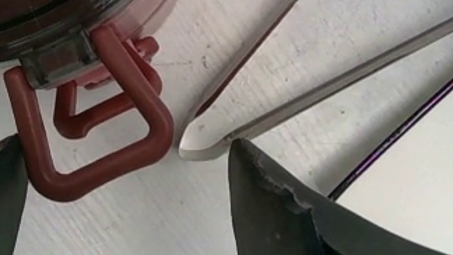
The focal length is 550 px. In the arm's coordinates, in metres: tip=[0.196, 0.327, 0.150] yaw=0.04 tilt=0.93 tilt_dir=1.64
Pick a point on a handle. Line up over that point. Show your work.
Handle: pixel (60, 187)
Going straight down, the gripper lands at: (126, 150)
Offset right in the image ~ -0.016 m
Offset up in the image ~ -0.008 m
Image right, in the arm's axes = (cos(yaw), sin(yaw)) = (cos(0.04), sin(0.04)) = (0.999, 0.040)
Image up, in the arm's axes = (-sin(yaw), cos(yaw)) = (-0.040, 0.999)
Move = offset right * image right + offset up * image up = -0.016 * (0.999, 0.040) + (-0.008) * (-0.040, 0.999) = (-0.016, -0.009) m
Target = tip + move = (0.196, 0.327) + (-0.016, -0.009) = (0.180, 0.318) m
Distance to move = sqrt((-0.016)**2 + (-0.009)**2) = 0.018 m
Lined up before the move (within 0.02 m)? 0.018 < 0.02, so yes
